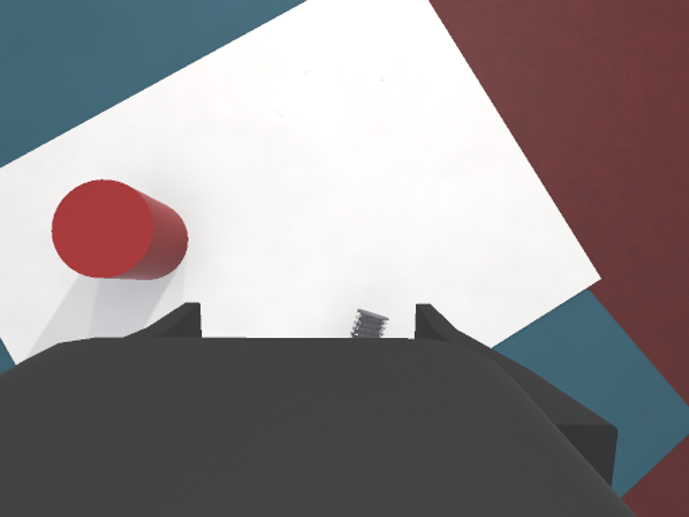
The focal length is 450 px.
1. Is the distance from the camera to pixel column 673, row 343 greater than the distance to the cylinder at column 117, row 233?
yes
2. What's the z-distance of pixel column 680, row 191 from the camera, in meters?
1.03 m or so.
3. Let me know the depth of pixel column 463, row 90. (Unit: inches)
It's 11 in away.
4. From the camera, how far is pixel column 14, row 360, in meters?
Roughly 0.27 m from the viewpoint.
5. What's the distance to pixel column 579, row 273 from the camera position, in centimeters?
Roughly 29 cm.
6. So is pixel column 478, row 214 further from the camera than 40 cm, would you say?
no
